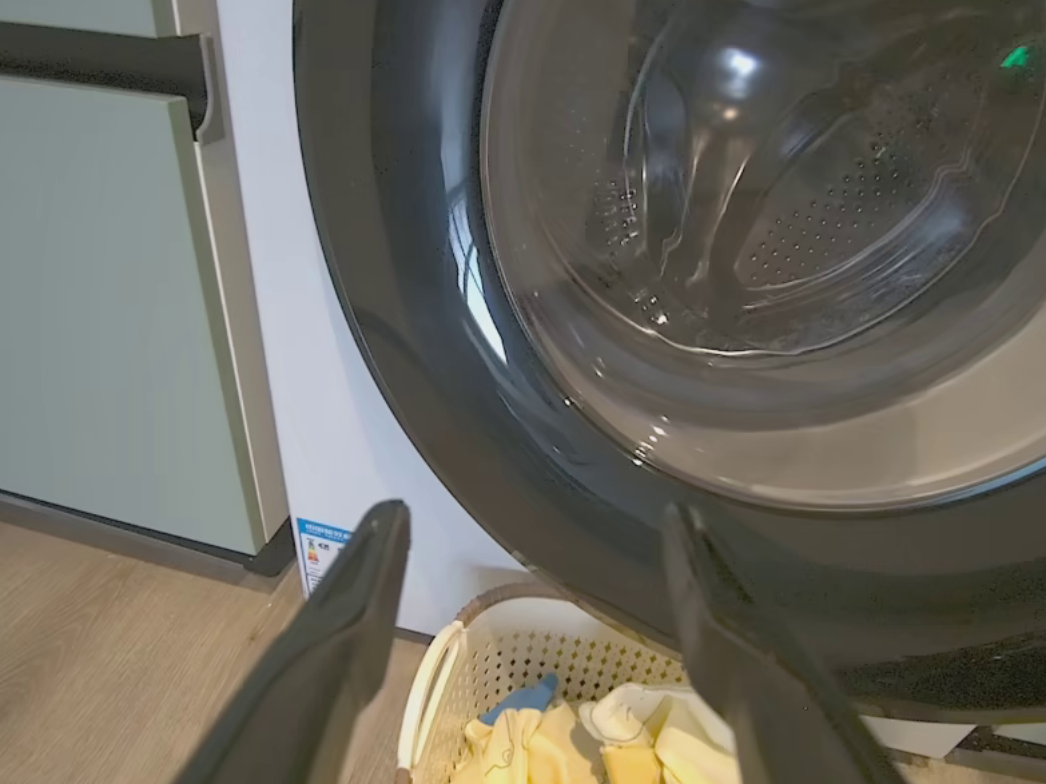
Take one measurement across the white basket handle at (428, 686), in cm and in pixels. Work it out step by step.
True size ≈ 10.0 cm
Edge pixels: (398, 764), (454, 621)
Size in the image = √((454 - 398)² + (764 - 621)²) = 154 px
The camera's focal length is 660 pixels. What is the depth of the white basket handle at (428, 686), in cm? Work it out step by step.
Distance from the camera = focal length × true size / size in the image = 660 × 10.0 / 154 = 42.9 cm
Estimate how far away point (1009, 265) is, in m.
0.34
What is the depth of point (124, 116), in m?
0.38
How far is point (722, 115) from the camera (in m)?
0.34
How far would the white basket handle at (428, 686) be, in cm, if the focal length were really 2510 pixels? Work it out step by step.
Distance from the camera = focal length × true size / size in the image = 2510 × 10.0 / 154 = 163.0 cm
